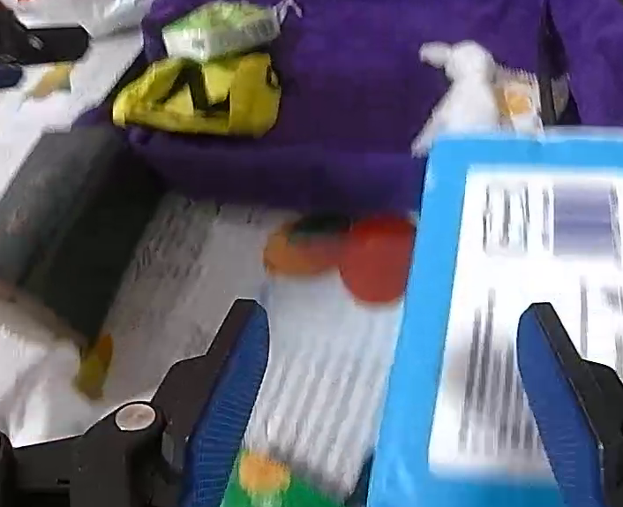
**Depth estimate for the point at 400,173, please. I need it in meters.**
Its depth is about 0.254m.

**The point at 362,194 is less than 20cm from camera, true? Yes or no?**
no

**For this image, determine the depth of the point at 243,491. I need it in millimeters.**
Depth: 207mm.

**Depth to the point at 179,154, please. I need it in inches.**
It's about 11.9in away.

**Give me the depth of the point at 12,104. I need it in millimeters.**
Its depth is about 501mm.

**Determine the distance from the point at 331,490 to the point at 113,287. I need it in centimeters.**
Around 16.8cm.

